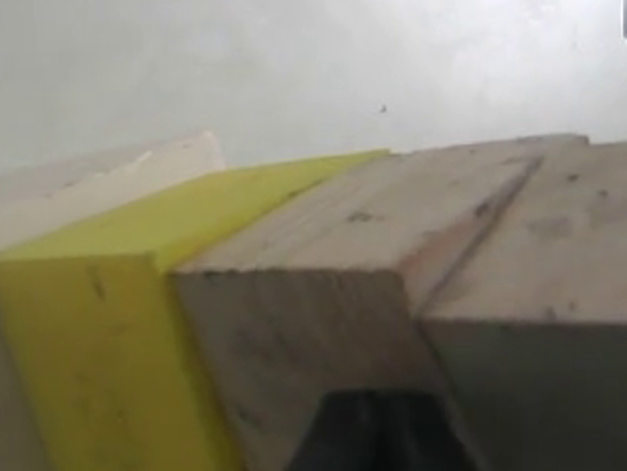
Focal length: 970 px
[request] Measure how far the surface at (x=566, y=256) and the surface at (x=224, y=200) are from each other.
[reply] Straight line: 0.084 metres.
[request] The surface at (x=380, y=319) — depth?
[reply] Roughly 0.121 metres from the viewpoint.
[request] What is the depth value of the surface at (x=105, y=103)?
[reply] It's about 0.307 metres away.
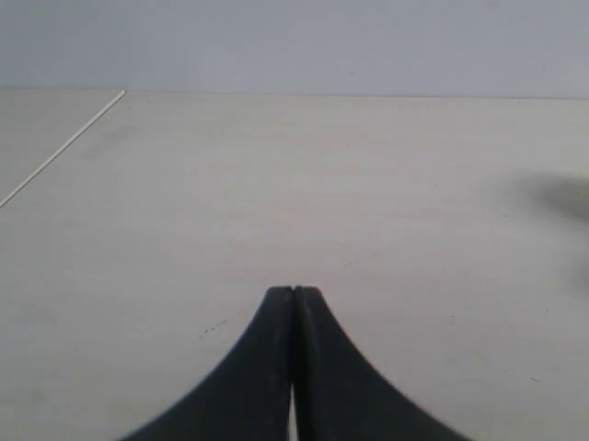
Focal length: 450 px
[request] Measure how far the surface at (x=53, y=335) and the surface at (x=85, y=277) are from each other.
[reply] Straight line: 0.059 metres.
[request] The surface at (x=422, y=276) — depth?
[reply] Roughly 0.367 metres from the viewpoint.
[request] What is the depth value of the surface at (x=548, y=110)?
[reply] It's about 0.598 metres away.
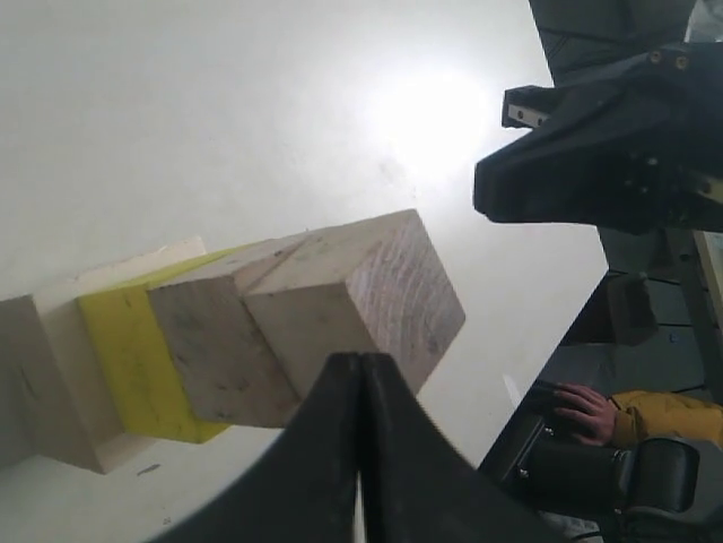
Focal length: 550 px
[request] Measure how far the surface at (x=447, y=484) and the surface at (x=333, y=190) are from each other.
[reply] Straight line: 0.406 metres.
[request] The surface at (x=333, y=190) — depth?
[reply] Roughly 0.468 metres from the viewpoint.
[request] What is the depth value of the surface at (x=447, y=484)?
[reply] It's about 0.071 metres away.
